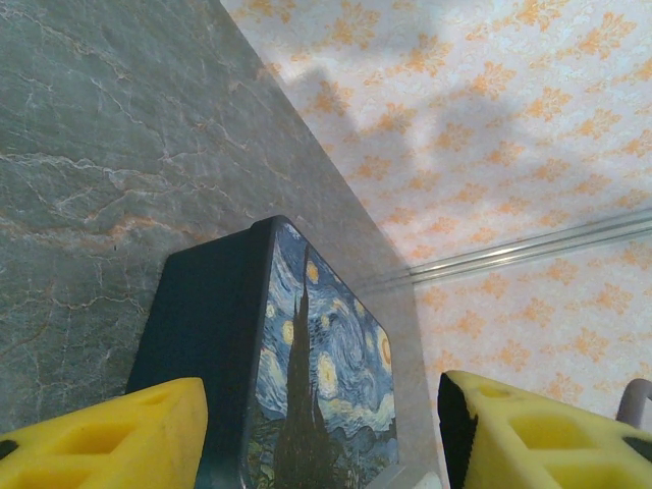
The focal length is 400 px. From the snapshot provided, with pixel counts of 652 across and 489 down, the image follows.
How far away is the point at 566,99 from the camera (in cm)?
52.0

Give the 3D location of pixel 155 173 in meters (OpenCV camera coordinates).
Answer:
(-0.099, -0.043, 0.239)

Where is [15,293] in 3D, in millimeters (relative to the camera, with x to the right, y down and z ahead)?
(-118, 19, 153)

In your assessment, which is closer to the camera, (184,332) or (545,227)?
(184,332)

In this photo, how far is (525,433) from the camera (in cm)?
7.0

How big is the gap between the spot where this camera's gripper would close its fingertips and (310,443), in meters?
0.097

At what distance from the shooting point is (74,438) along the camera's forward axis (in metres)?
0.070

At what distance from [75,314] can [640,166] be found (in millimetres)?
780

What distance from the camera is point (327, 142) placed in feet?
1.862

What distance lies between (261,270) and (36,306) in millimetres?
91

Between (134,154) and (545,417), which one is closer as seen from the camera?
(545,417)

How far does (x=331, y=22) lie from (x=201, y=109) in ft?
0.697

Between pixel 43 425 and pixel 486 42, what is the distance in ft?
1.709

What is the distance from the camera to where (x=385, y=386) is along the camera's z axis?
0.286 m

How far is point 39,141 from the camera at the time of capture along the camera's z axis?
17.8 centimetres

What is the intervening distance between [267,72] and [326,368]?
341 millimetres

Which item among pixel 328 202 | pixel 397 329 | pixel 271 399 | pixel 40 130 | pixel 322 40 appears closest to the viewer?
pixel 271 399

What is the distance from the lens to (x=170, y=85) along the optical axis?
0.274m

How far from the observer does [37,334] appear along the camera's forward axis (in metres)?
0.156

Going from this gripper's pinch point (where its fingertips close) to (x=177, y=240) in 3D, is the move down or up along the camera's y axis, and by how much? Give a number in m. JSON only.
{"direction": "up", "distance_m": 0.037}

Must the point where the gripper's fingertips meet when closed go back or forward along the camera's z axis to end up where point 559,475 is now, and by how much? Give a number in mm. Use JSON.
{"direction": "back", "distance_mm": 38}

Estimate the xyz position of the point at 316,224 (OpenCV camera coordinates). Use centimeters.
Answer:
(-0.5, -2.3, 44.7)

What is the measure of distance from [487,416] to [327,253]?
0.386 metres

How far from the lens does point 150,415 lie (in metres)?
0.072

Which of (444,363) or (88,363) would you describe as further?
(444,363)

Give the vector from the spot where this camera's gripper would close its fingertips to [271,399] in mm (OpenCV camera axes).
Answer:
(-21, 27, 65)

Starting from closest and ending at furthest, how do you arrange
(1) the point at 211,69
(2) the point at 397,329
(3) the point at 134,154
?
(3) the point at 134,154 → (1) the point at 211,69 → (2) the point at 397,329
